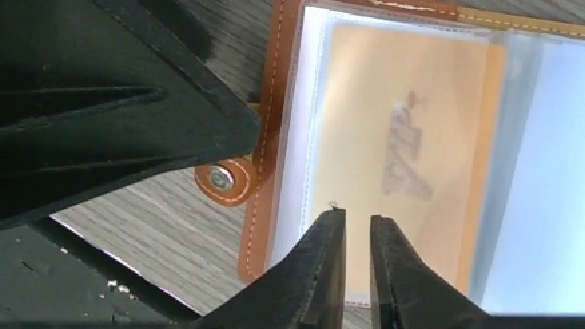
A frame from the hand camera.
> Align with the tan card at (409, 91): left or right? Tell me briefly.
Right.
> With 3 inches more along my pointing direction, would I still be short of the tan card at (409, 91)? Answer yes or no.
No.
